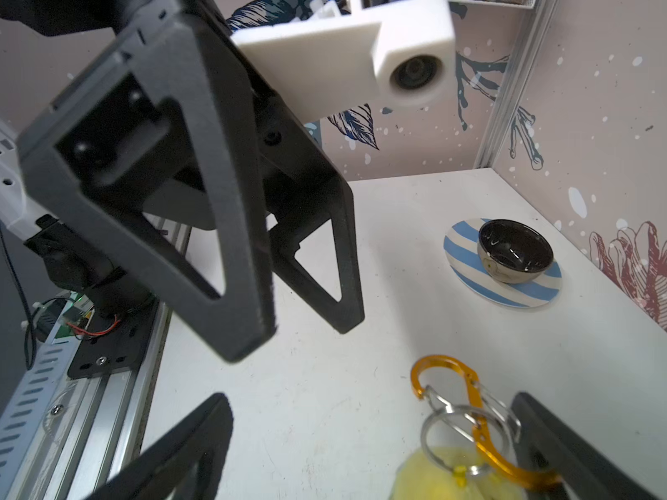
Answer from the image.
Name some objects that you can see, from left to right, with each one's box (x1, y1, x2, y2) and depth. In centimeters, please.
1. blue striped plate: [444, 218, 562, 308], 52.2 cm
2. dark ceramic bowl: [477, 219, 554, 284], 47.4 cm

